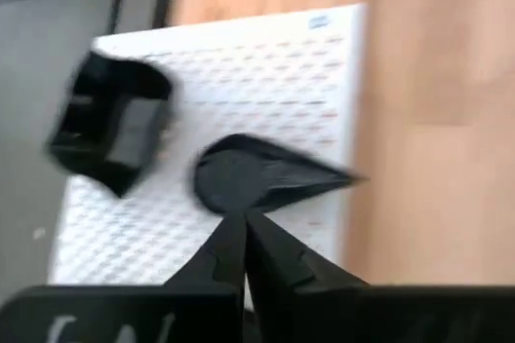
Q1. Is the measured width of the teardrop plate seen at 263,177 below 7 cm? Return a boolean.
A1. true

Q2. Imagine someone sliding the teardrop plate seen at 263,177 over to the stand seen at 134,131. Right or left, in the image?
A2. left

